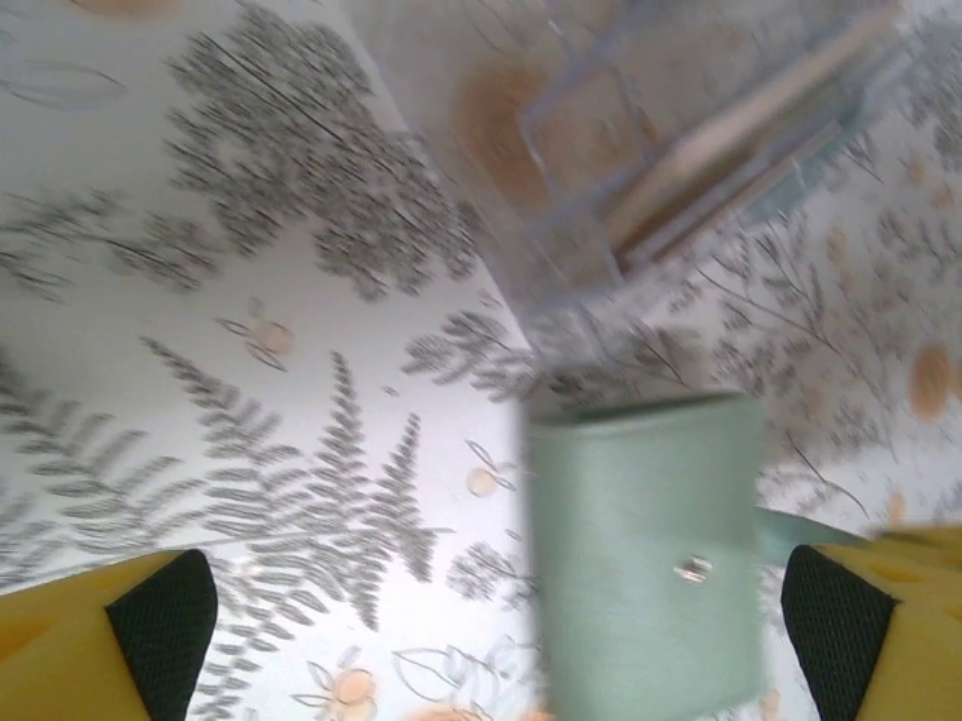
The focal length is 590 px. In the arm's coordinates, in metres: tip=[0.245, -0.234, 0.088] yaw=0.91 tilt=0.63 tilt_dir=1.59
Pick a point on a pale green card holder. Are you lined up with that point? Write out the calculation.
Pale green card holder: pixel (653, 536)
Going straight down, the gripper lands at: (359, 472)
Offset right in the picture ≈ 0.074 m
Offset up in the picture ≈ -0.021 m
Picture right, in the arm's axes = (cos(yaw), sin(yaw)) = (cos(0.91), sin(0.91)) = (0.614, 0.790)
Picture up, in the arm's axes = (-sin(yaw), cos(yaw)) = (-0.790, 0.614)
Move = offset right × picture right + offset up × picture up = 0.074 × (0.614, 0.790) + (-0.021) × (-0.790, 0.614) = (0.062, 0.046) m
Target = tip + move = (0.245, -0.234) + (0.062, 0.046) = (0.307, -0.188) m
Distance to move = √(0.062² + 0.046²) = 0.077 m
Lined up (within 0.02 m)? 0.077 ≥ 0.02, so no
